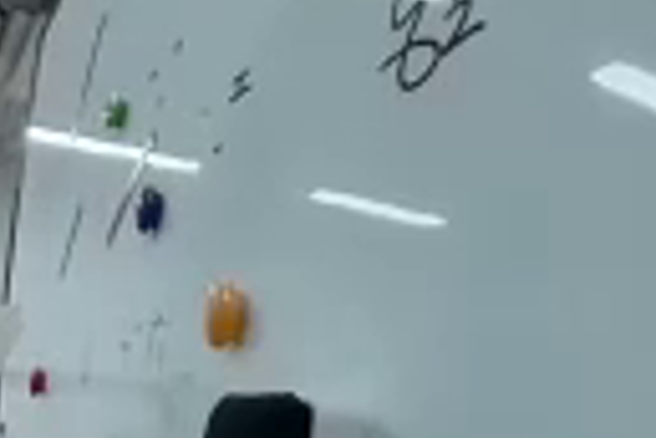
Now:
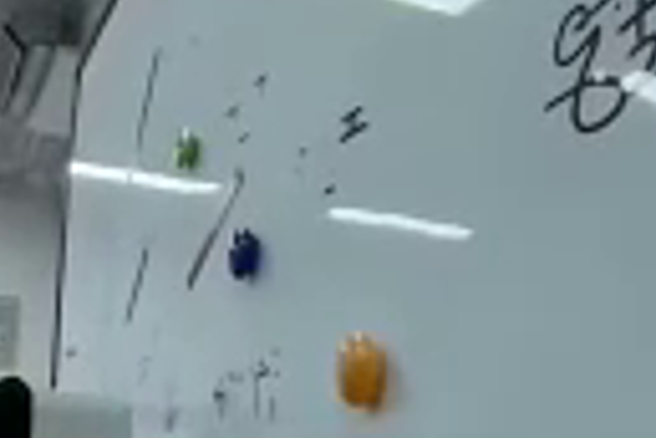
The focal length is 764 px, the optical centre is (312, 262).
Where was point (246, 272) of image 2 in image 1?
[150, 227]
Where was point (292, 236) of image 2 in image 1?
[187, 193]
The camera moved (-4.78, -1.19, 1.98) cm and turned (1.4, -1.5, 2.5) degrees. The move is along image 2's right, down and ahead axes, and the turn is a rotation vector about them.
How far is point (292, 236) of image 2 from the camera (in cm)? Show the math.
In image 1: (187, 193)
Lens distortion: small
Corrected for the turn = (187, 193) rotated by (-1.4, 1.5, -2.5) degrees = (205, 217)
Disparity in x = 205 - 292 = -87 px
Pixels from centre = 205 - 312 = -107 px
Depth = (focal length * move right - pixels from centre * move ahead) / disparity = (764 * (-4.78) - (-107) * 1.98) / (-87) = (-3651.92 - (-211.86)) / (-87) = -3440.06 / (-87) = 39.5 cm
